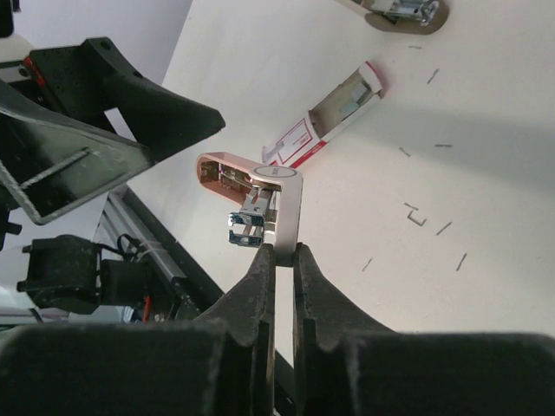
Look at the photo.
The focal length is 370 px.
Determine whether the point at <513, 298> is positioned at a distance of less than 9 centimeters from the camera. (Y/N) N
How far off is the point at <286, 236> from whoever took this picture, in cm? Depth: 13.3 centimeters.
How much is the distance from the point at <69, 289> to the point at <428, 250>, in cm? It comes to 39.4 centimeters.
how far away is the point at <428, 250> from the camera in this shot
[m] Maybe 0.247 meters.
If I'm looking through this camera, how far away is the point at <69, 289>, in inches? It's roughly 17.1 inches from the lens.
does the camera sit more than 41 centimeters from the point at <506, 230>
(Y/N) N
